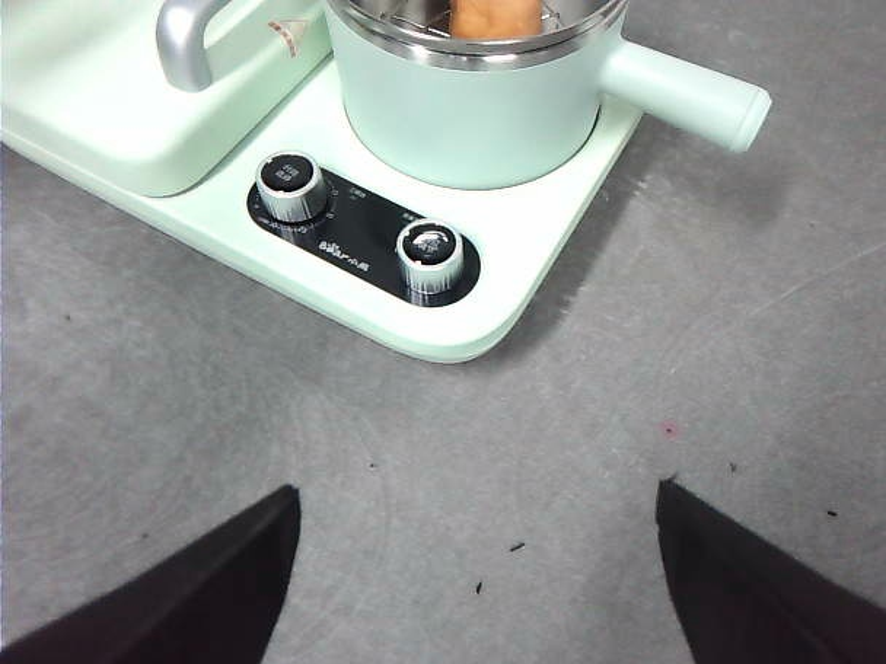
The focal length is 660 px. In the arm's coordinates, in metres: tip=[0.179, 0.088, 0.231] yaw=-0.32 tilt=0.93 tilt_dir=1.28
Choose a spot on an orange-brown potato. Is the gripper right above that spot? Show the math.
Orange-brown potato: at (516, 22)
Spot straight below the gripper: (486, 656)
Offset right in the picture ≈ 0.013 m
Offset up in the picture ≈ 0.267 m
Picture right, in the arm's axes = (cos(yaw), sin(yaw)) = (cos(-0.32), sin(-0.32)) = (0.949, -0.315)
Picture up, in the arm's axes = (-sin(yaw), cos(yaw)) = (0.315, 0.949)
Move = offset right × picture right + offset up × picture up = 0.013 × (0.949, -0.315) + 0.267 × (0.315, 0.949) = (0.096, 0.249) m
Goal = tip + move = (0.179, 0.088) + (0.096, 0.249) = (0.275, 0.337) m
Distance to move = √(0.096² + 0.249²) = 0.267 m
Lined up (within 0.02 m)? 0.267 ≥ 0.02, so no
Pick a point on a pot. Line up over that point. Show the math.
Pot: at (468, 115)
Spot straight below the gripper: (486, 656)
Offset right in the picture ≈ -0.010 m
Offset up in the picture ≈ 0.223 m
Picture right, in the arm's axes = (cos(yaw), sin(yaw)) = (cos(-0.32), sin(-0.32)) = (0.949, -0.315)
Picture up, in the arm's axes = (-sin(yaw), cos(yaw)) = (0.315, 0.949)
Move = offset right × picture right + offset up × picture up = -0.010 × (0.949, -0.315) + 0.223 × (0.315, 0.949) = (0.061, 0.215) m
Goal = tip + move = (0.179, 0.088) + (0.061, 0.215) = (0.240, 0.303) m
Distance to move = √(0.061² + 0.215²) = 0.223 m
Lined up before the move (within 0.02 m)? 0.223 ≥ 0.02, so no
